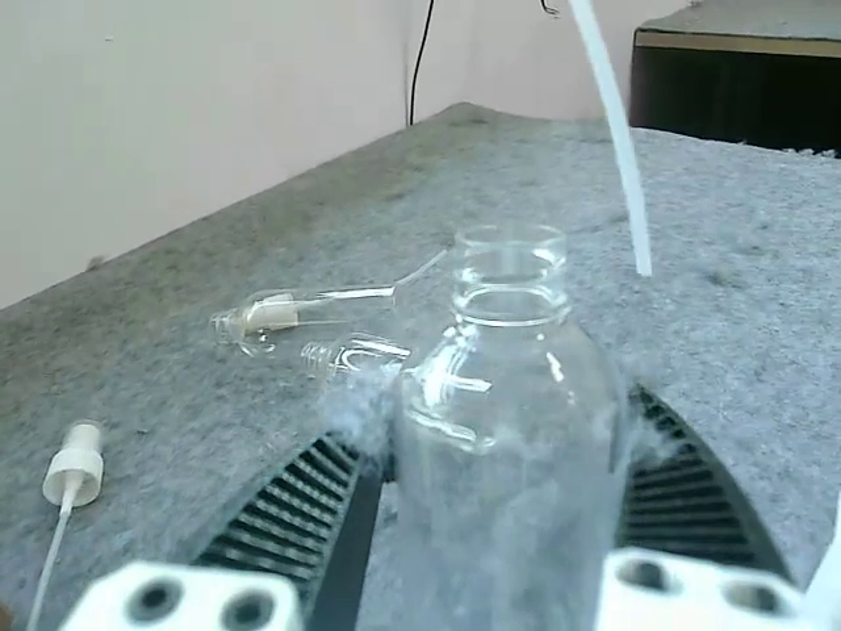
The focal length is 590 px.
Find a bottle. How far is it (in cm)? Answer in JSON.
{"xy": [509, 433], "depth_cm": 10.6}
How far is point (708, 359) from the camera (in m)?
0.314
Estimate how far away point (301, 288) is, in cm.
41.4
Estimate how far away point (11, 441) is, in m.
0.313
